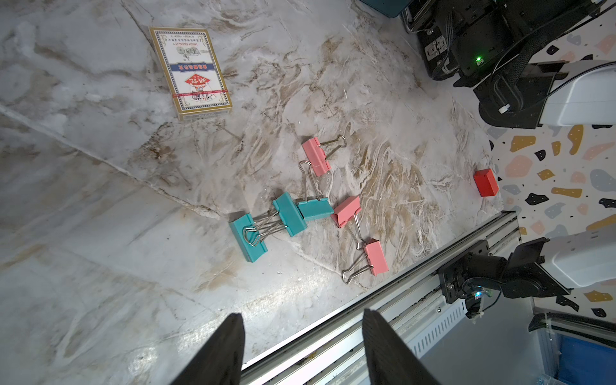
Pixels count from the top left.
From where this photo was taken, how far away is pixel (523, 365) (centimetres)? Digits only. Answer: 57.6
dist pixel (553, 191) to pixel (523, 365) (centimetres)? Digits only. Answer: 44.0
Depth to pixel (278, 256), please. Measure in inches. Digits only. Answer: 11.2
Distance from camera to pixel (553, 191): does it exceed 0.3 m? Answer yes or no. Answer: yes
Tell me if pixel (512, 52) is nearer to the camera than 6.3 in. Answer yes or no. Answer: no
